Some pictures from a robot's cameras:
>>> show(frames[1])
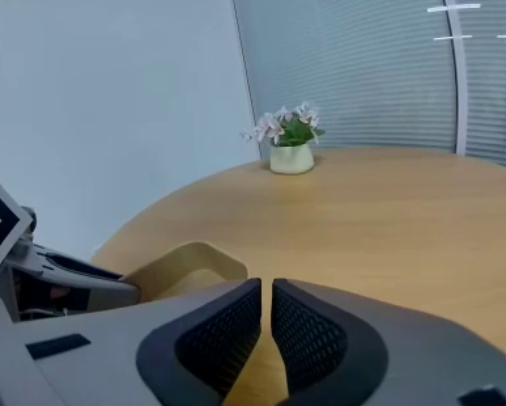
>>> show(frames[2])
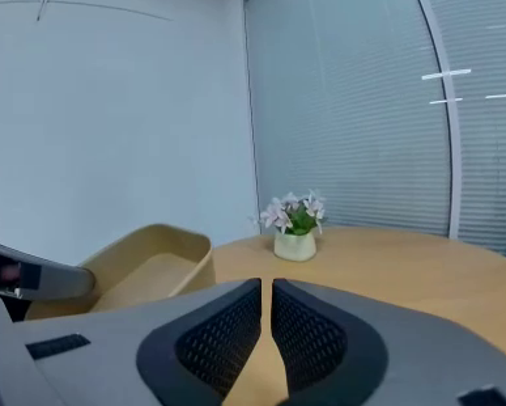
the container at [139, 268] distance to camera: 214 mm
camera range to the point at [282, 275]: 494 mm
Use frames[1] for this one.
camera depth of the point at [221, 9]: 872 mm
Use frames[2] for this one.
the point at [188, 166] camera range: 1117 mm
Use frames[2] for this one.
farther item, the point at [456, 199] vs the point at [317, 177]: The point at [317, 177]
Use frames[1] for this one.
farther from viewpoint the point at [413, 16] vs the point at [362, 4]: The point at [362, 4]
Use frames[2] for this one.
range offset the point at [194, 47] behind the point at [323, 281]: 613 mm
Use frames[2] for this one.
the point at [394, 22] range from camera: 482 mm
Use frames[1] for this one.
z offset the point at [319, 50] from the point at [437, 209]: 425 mm
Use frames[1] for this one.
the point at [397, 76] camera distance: 514 mm
